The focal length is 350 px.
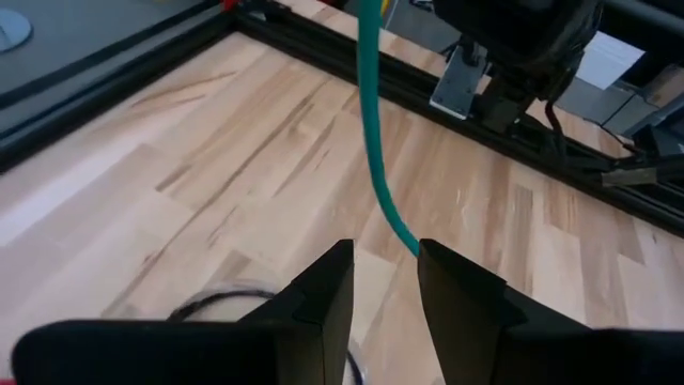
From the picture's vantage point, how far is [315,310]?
0.204 ft

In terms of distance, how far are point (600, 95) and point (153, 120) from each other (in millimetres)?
2989

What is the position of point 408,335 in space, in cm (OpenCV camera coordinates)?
(4.9, 10.8, 26.8)

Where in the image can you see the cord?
(371, 140)

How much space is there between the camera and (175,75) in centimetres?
38.8

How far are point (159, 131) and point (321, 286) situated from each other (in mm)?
325

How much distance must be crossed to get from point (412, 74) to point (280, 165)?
240 millimetres

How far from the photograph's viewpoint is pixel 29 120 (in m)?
0.28

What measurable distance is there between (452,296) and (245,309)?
0.21m

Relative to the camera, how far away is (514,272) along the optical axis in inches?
13.00

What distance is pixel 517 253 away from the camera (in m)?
0.34

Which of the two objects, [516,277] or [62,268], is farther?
[516,277]

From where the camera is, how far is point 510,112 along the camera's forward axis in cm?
40.9

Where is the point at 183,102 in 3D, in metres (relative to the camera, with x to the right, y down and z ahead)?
(-0.172, -0.099, 0.365)

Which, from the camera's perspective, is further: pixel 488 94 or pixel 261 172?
pixel 488 94

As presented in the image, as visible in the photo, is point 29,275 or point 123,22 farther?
point 123,22

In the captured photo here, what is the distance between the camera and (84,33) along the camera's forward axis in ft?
5.42

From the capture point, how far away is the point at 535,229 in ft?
1.22
